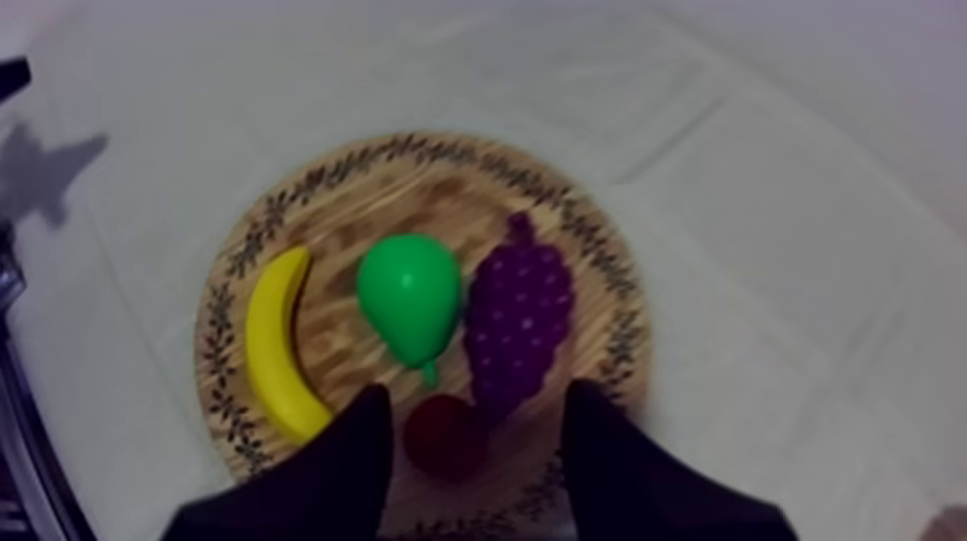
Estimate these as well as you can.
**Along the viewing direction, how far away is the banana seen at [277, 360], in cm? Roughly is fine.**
31 cm

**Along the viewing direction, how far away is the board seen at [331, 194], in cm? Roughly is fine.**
40 cm

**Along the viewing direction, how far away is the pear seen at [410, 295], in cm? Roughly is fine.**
32 cm

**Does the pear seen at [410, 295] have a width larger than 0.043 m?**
yes

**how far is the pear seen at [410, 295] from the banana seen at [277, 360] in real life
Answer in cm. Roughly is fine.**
9 cm

